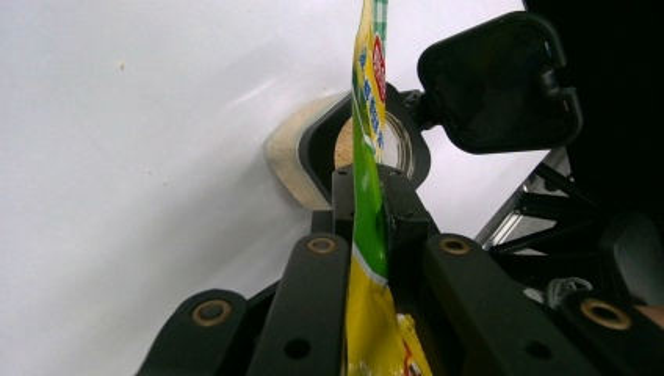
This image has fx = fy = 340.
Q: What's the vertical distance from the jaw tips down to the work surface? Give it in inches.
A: The tips are 6.1 in up.
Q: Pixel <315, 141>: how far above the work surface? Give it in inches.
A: Its height is 3.2 in.
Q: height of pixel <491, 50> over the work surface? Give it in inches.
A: It's 5.2 in up.
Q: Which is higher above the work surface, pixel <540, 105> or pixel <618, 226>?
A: Pixel <540, 105> is higher.
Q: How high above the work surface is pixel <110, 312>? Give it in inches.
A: Its height is 0.0 in.
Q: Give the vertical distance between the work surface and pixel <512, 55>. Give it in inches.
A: It's 5.6 in up.
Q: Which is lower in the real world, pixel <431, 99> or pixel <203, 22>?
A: Pixel <203, 22> is lower.
